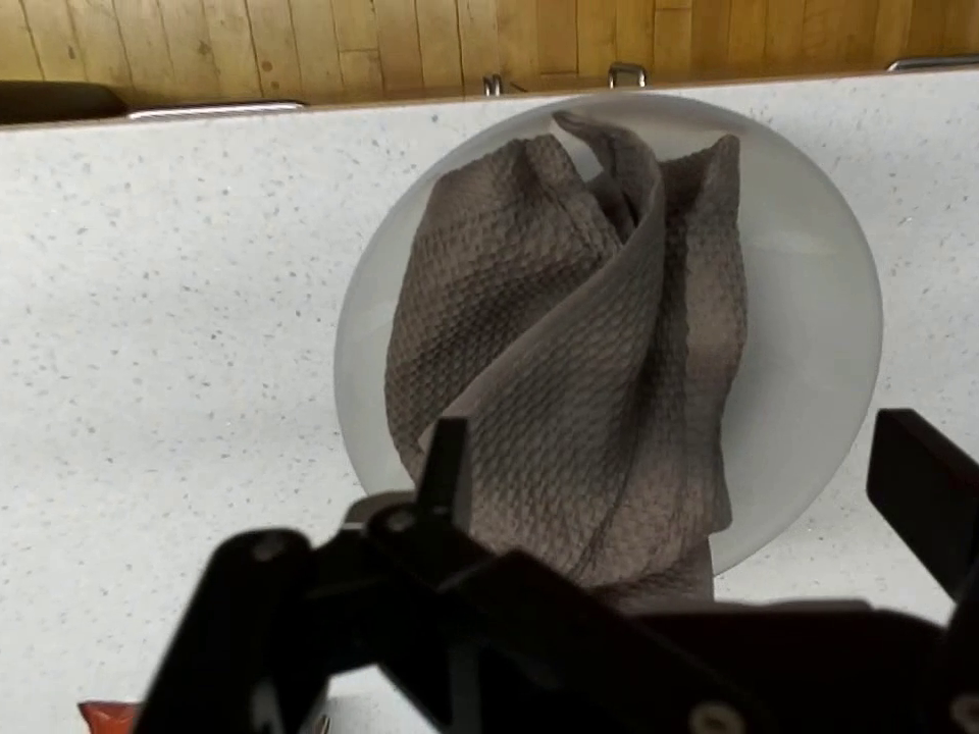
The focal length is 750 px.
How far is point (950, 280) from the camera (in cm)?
36.7
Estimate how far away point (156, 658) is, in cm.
40.1
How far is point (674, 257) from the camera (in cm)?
25.3
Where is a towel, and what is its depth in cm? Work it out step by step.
Pixel: (526, 263)
Opposite edges: (389, 345), (734, 373)
Apparent size = √((734 − 389)² + (373 − 345)²) = 346 px
Physical size ≈ 12.0 cm
Distance from the camera = focal length × physical size ÷ apparent size = 750 × 12.0 ÷ 346 = 26.0 cm
